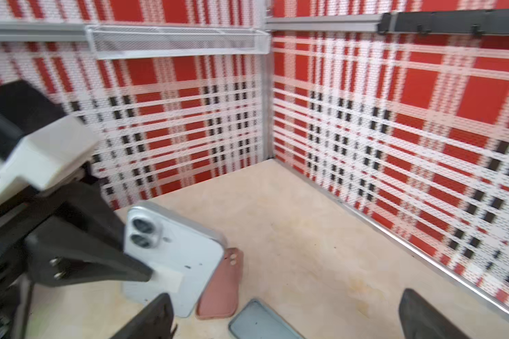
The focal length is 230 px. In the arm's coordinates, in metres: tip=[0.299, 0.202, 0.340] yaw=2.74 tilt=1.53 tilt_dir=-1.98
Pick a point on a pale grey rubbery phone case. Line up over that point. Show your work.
Pale grey rubbery phone case: at (180, 248)
Spot straight below the gripper: below the picture
Gap right in the picture ≈ -0.070 m
Gap up in the picture ≈ 0.064 m
Picture right, in the arm's axes = (cos(yaw), sin(yaw)) = (cos(2.74), sin(2.74)) = (-0.920, 0.391)
Picture up, in the arm's axes = (-sin(yaw), cos(yaw)) = (-0.391, -0.920)
Move = gap right × picture right + gap up × picture up = -0.070 × (-0.920, 0.391) + 0.064 × (-0.391, -0.920) = (0.039, -0.086) m
Target = tip + move = (0.299, 0.202) + (0.039, -0.086) = (0.338, 0.116) m
Length of the move = √(0.039² + (-0.086)²) = 0.094 m
Lined up to begin with (within 0.02 m)? 0.094 ≥ 0.02, so no
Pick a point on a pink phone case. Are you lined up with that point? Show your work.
Pink phone case: at (218, 300)
Spot straight below the gripper: below the picture
Gap right in the picture ≈ -0.104 m
Gap up in the picture ≈ 0.225 m
Picture right, in the arm's axes = (cos(yaw), sin(yaw)) = (cos(2.74), sin(2.74)) = (-0.920, 0.391)
Picture up, in the arm's axes = (-sin(yaw), cos(yaw)) = (-0.391, -0.920)
Move = gap right × picture right + gap up × picture up = -0.104 × (-0.920, 0.391) + 0.225 × (-0.391, -0.920) = (0.008, -0.248) m
Target = tip + move = (0.299, 0.202) + (0.008, -0.248) = (0.307, -0.046) m
Length of the move = √(0.008² + (-0.248)²) = 0.248 m
Lined up (within 0.02 m)? 0.248 ≥ 0.02, so no
